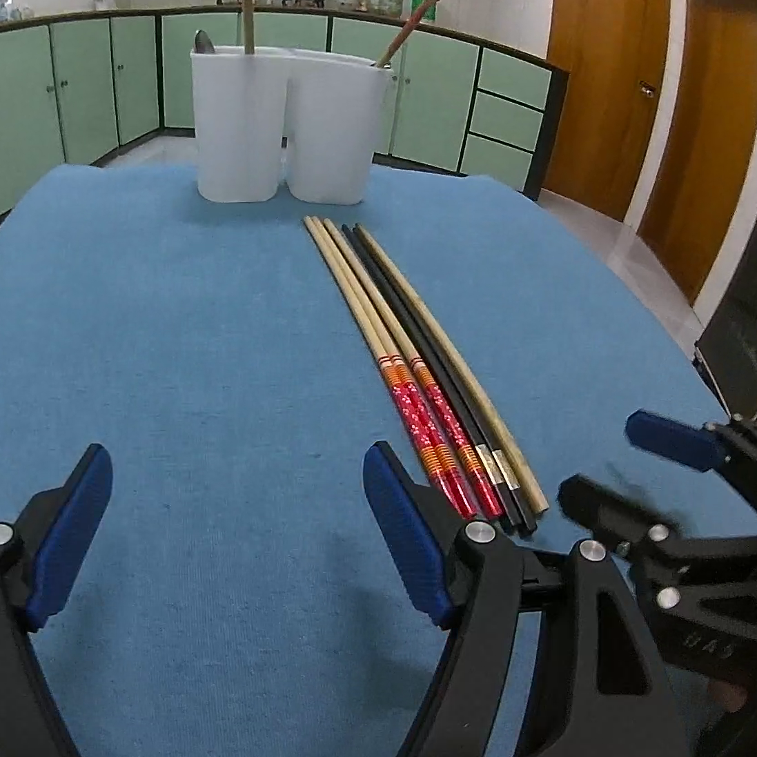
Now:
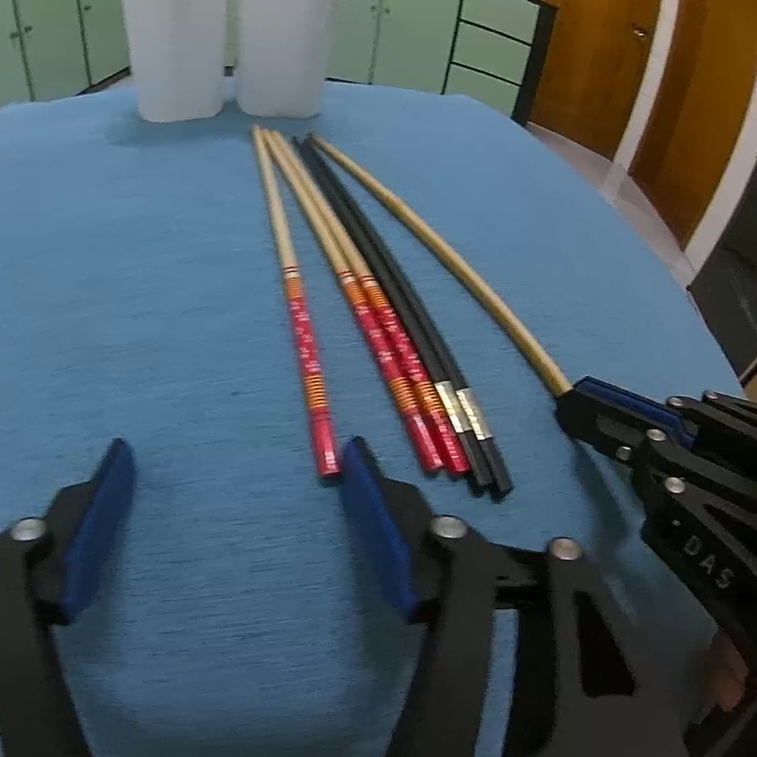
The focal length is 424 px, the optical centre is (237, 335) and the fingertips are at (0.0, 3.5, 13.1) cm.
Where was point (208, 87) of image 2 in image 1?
[265, 173]
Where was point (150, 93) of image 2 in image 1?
[211, 174]
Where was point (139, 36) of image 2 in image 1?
[205, 119]
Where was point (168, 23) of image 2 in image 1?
[235, 111]
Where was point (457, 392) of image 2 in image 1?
[493, 452]
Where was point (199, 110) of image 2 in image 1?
[256, 193]
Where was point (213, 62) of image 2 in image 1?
[271, 149]
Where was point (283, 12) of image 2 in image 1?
[337, 106]
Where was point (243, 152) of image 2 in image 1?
[299, 238]
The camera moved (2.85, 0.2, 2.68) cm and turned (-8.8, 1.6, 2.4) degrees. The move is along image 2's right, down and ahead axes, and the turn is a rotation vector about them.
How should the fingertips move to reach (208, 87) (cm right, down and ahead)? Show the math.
In image 1: (265, 173)
Lens distortion: too large to triangulate
Estimated depth ≈ 26.2 cm
Right of the camera ≈ -2.1 cm
Down from the camera ≈ -17.5 cm
From the fingertips = (right, down, depth) - fingertips = (-2.1, -17.5, 26.2) - (0.0, 3.5, 13.1) = (-2.1, -21.0, 13.1) cm
Is that point where the fingertips would close? no
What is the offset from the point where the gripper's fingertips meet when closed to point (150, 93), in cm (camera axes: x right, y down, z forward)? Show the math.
In image 1: (211, 174)
Lens distortion: too large to triangulate
Estimated depth ≈ 26.1 cm
Right of the camera ≈ -6.1 cm
Down from the camera ≈ -17.2 cm
From the fingertips = (right, down, depth) - fingertips = (-6.1, -17.2, 26.1) - (0.0, 3.5, 13.1) = (-6.1, -20.7, 13.0) cm
Is that point where the fingertips would close? no
